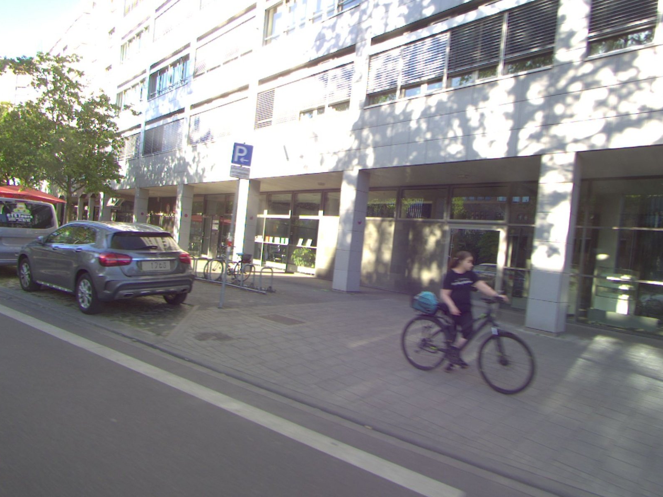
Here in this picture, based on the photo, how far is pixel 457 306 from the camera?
532 centimetres

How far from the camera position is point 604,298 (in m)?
10.5

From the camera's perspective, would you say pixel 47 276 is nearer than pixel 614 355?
No

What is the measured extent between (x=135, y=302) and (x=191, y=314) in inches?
59.6

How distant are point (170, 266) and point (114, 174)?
720 inches

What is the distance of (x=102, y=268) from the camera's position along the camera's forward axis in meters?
6.80

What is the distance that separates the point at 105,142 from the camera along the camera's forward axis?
20.7 metres

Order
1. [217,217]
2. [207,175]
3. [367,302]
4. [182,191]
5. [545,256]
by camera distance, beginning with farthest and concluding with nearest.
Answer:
1. [217,217]
2. [182,191]
3. [207,175]
4. [367,302]
5. [545,256]

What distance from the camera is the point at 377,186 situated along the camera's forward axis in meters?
14.7

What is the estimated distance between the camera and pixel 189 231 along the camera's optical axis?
21466mm

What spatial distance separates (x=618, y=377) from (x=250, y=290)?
8.57 metres

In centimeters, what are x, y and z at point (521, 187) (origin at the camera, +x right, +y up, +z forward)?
(575, 177, 1215)

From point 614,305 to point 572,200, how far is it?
399cm

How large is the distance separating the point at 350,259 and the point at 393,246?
8.38 feet

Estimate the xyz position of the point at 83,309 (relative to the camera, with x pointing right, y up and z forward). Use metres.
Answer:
(-4.09, -0.97, 6.90)

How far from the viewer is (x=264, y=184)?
17.0 meters

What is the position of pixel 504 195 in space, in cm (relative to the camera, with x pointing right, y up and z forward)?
(593, 174, 1387)

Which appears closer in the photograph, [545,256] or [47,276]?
[47,276]

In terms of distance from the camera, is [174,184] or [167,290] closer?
[167,290]

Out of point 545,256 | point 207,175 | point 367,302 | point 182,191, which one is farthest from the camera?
point 182,191

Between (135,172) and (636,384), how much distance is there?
2699cm

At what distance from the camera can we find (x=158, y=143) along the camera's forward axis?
24088 millimetres

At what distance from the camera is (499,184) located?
11896 mm
